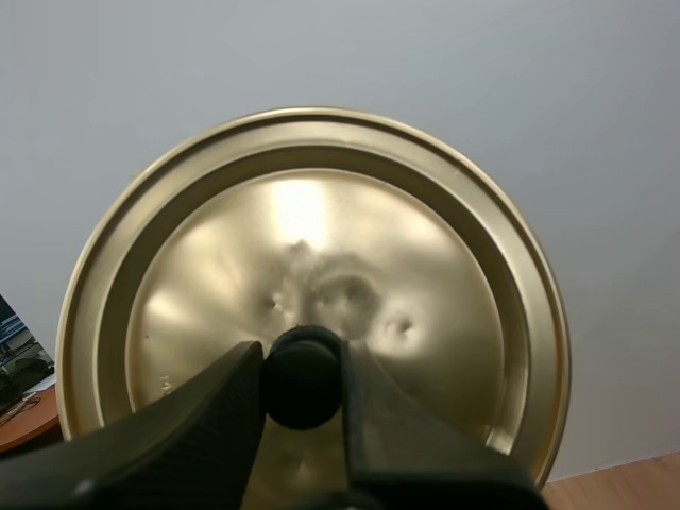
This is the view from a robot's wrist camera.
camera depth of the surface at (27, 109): 42.2 cm.
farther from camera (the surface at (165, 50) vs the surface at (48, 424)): The surface at (48, 424).
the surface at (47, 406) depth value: 178.4 cm.
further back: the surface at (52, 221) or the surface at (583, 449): The surface at (583, 449).
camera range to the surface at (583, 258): 45.0 cm.
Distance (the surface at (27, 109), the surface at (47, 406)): 186.5 cm.
